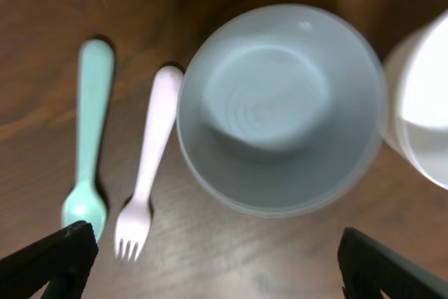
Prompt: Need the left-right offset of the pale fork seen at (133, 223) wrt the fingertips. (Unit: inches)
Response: 2.4 inches left or so.

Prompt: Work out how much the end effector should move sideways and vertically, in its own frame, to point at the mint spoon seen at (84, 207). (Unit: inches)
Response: You'd move 3.9 inches left and 2.2 inches down.

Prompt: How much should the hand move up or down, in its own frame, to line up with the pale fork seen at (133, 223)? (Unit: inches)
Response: Shift 2.6 inches down.

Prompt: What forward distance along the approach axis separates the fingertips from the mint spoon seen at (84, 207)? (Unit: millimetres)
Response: Close to 95 millimetres.

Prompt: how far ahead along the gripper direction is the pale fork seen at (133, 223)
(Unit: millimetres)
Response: The pale fork seen at (133, 223): 92 millimetres.

